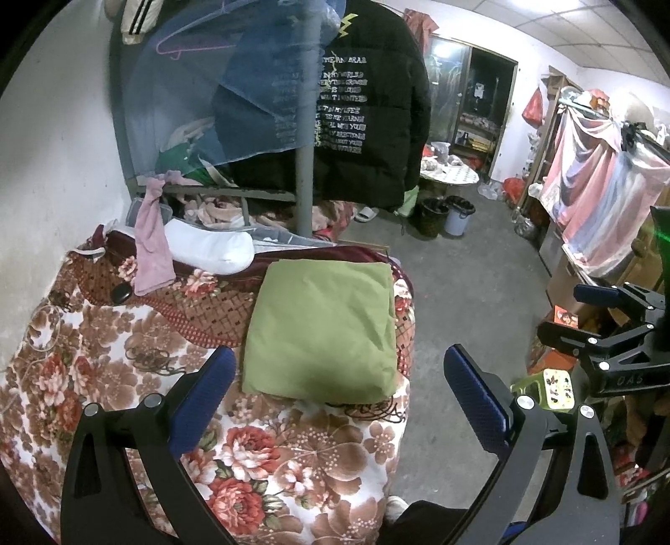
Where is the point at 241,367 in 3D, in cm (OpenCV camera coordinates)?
(-23.1, 21.2, 55.0)

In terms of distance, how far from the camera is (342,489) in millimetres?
362

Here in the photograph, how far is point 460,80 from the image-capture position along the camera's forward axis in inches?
92.29

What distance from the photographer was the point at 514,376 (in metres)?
1.135

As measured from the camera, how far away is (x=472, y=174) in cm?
207.2

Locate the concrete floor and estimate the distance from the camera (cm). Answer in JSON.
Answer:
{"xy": [473, 294], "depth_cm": 159.3}

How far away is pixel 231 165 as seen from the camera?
781mm

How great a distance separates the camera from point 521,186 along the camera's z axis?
8.246 feet

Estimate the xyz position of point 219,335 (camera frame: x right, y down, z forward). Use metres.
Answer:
(-0.311, 0.152, 0.604)

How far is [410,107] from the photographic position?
55.2cm

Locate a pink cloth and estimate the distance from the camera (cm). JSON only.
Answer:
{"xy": [151, 247], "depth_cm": 72.3}

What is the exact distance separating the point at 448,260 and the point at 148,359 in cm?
189.2

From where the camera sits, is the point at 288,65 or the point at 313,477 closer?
the point at 313,477

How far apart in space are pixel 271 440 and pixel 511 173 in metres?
3.925

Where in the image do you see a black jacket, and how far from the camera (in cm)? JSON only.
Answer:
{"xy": [373, 105], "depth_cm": 55.5}

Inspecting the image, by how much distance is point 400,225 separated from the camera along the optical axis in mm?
2107

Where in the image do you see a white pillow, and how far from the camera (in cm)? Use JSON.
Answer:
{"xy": [210, 247], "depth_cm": 73.3}

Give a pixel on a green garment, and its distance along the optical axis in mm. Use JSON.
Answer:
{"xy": [323, 327], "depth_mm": 546}

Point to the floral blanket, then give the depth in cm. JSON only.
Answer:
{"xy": [126, 348], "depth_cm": 53.0}

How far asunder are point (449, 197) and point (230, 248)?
193.1 centimetres

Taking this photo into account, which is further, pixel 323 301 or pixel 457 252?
pixel 457 252

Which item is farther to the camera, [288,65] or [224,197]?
[224,197]

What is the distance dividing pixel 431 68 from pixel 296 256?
321.2 centimetres
